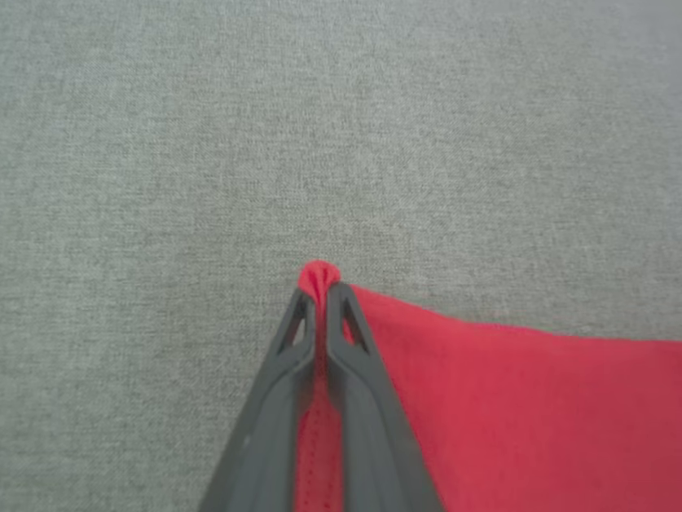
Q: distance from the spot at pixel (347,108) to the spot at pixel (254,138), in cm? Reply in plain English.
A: Going straight from the spot at pixel (347,108) to the spot at pixel (254,138) covers 3.6 cm.
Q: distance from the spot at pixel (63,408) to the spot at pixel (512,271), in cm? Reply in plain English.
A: Going straight from the spot at pixel (63,408) to the spot at pixel (512,271) covers 14.0 cm.
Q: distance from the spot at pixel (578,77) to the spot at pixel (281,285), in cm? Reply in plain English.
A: Going straight from the spot at pixel (578,77) to the spot at pixel (281,285) covers 15.3 cm.
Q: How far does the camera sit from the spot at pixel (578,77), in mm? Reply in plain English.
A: Relative to the camera, the spot at pixel (578,77) sits at a depth of 168 mm.
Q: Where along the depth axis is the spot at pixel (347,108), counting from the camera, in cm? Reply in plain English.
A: The range from the camera to the spot at pixel (347,108) is 14.4 cm.
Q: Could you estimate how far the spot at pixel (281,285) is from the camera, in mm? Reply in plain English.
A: The spot at pixel (281,285) lies at roughly 120 mm from the camera.
